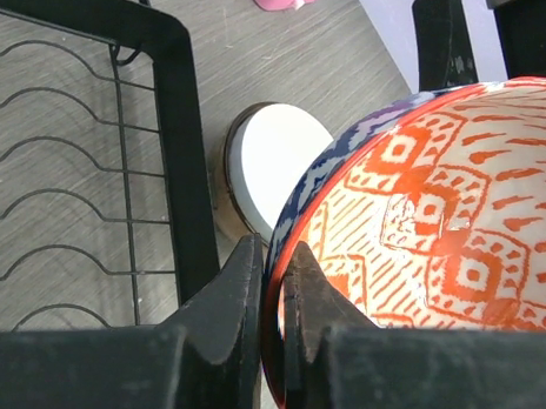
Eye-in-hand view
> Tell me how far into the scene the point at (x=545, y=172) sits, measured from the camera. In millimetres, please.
Roughly 152mm.
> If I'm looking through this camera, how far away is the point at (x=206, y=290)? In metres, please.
Approximately 0.101m.
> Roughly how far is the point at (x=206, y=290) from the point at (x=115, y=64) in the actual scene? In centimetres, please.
The distance is about 32.2cm.
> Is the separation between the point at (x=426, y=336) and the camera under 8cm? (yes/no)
yes
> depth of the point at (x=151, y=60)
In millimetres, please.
That's 406mm.
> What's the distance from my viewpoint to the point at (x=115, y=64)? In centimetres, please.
I'd say 37.9cm.
